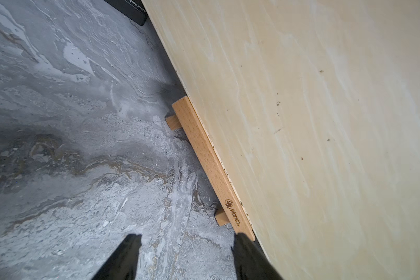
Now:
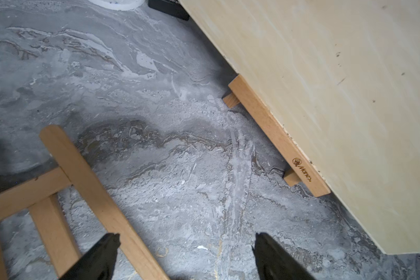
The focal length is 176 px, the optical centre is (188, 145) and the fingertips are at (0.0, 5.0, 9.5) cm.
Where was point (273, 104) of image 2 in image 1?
[215, 135]
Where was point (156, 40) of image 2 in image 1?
[97, 36]
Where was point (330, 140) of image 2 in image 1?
[261, 186]
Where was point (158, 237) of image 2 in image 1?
out of view
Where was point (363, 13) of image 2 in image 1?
[304, 71]
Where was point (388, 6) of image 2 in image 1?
[324, 71]
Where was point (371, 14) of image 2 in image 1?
[310, 75]
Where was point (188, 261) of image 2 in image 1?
out of view
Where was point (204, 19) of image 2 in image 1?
[161, 25]
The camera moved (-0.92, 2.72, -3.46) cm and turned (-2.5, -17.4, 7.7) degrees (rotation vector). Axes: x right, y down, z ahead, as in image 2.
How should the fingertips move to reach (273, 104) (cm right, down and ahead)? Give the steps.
Match in image 1: (215, 135)
Lens distortion: small, but non-square pixels can throw off triangulation
Estimated depth ≈ 23.5 cm
Right of the camera ≈ 11.4 cm
Down from the camera ≈ -5.1 cm
From the fingertips = (right, down, depth) − fingertips = (11.4, -5.1, 23.5) − (0.0, 5.0, 9.5) = (11.4, -10.1, 14.0) cm
Between the fingers? no
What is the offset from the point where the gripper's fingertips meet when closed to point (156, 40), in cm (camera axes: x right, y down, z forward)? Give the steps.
Match in image 1: (97, 36)
Lens distortion: small, but non-square pixels can throw off triangulation
Estimated depth ≈ 26.7 cm
Right of the camera ≈ -4.9 cm
Down from the camera ≈ -14.8 cm
From the fingertips = (right, down, depth) − fingertips = (-4.9, -14.8, 26.7) − (0.0, 5.0, 9.5) = (-4.9, -19.8, 17.2) cm
Between the fingers? no
